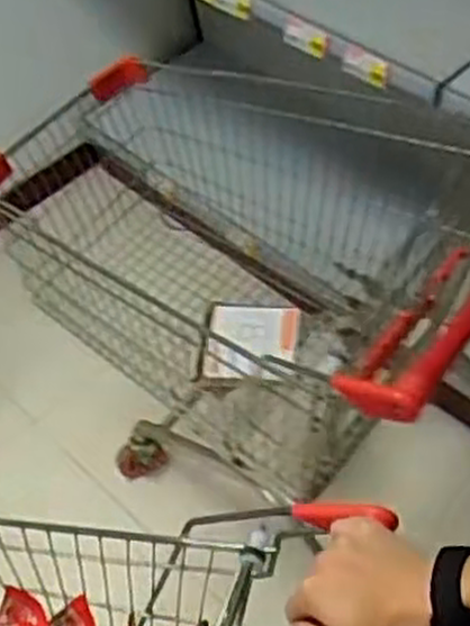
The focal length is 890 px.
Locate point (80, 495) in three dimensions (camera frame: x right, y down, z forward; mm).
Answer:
(-318, 380, 1863)

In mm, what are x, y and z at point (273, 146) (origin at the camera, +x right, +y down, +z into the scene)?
(63, -256, 1400)

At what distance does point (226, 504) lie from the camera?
183.9cm

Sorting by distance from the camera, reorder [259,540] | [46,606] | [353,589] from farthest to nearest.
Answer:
[46,606] > [259,540] > [353,589]

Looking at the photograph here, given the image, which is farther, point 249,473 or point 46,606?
point 249,473

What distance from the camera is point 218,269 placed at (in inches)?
61.22

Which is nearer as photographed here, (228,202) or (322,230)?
(322,230)

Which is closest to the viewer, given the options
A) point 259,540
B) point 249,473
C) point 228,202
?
point 259,540

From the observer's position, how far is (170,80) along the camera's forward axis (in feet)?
4.720

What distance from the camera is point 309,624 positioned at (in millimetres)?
633

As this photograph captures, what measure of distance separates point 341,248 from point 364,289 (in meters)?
0.081

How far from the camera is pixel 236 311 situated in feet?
4.757

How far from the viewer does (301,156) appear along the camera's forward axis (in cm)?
138.5

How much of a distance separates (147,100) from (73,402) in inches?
30.08

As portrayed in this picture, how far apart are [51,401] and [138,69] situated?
2.698ft

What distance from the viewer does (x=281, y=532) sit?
0.782m

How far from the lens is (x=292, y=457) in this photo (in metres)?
1.266

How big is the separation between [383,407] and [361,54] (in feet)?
2.462

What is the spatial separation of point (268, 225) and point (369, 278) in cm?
20.0

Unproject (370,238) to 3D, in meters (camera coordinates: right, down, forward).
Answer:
(0.222, -0.120, 1.448)

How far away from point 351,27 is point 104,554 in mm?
1330

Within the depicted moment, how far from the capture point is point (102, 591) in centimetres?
99.6
